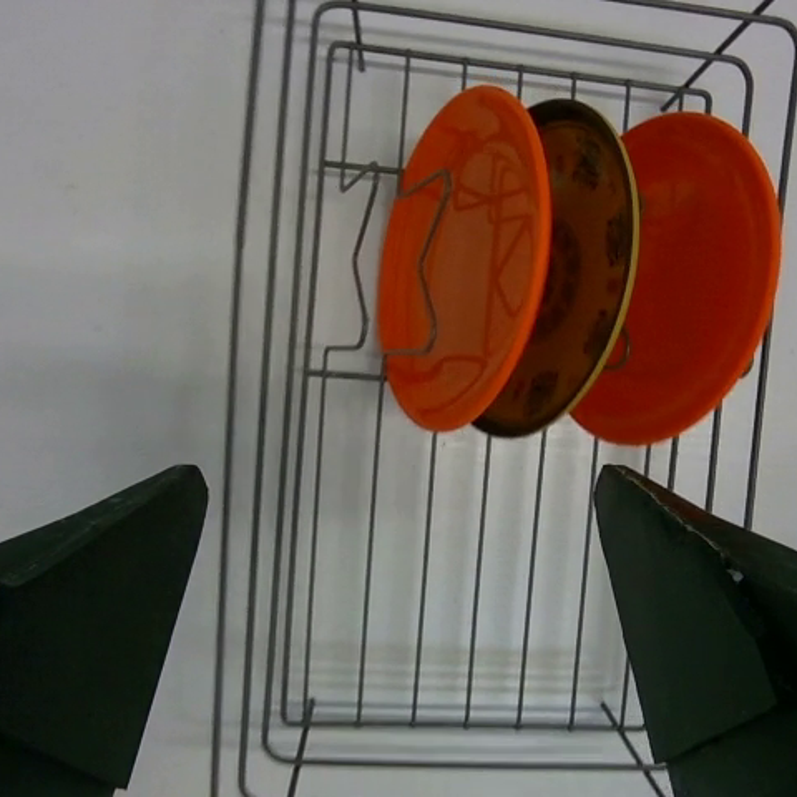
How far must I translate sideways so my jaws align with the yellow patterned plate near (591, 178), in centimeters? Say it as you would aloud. right by eight centimetres
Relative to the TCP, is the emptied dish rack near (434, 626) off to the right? yes
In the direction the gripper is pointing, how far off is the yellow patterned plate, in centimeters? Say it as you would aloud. sixteen centimetres
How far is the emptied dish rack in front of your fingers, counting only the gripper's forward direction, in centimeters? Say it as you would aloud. six centimetres
